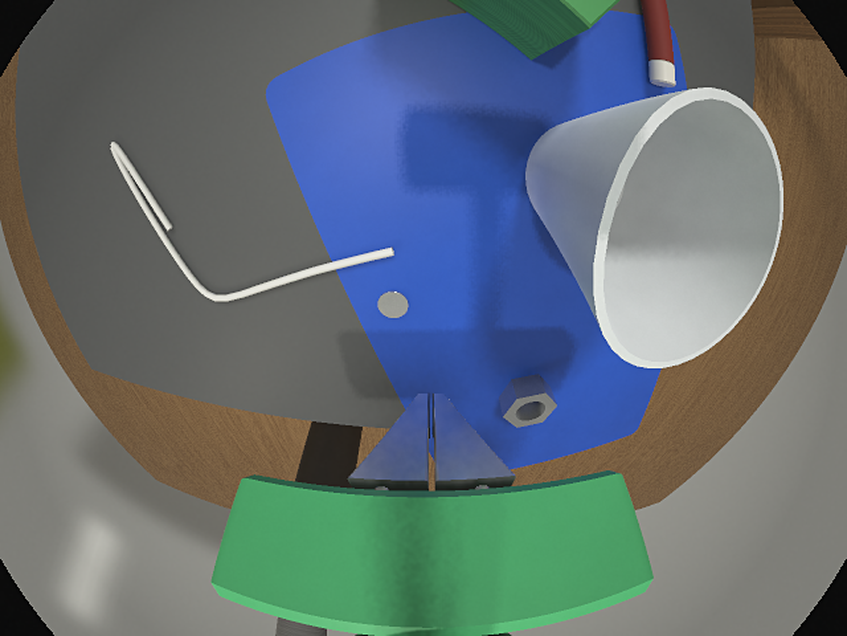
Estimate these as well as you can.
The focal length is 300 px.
1. How far left or right should I steer the arm to line up with the nut seen at 524,394?
7.0 cm to the right.
2. What is the depth gap between the gripper fingertips and the cup seen at 663,217, along the approach direction only?
About 2.2 cm.
3. Which way is the coin seen at 392,304, left or right of the gripper jaws?
Left.
4. What is the current distance between the fingertips and point 539,126?
About 15.0 cm.
5. Please report the distance between the fingertips and point 294,29.
About 20.5 cm.
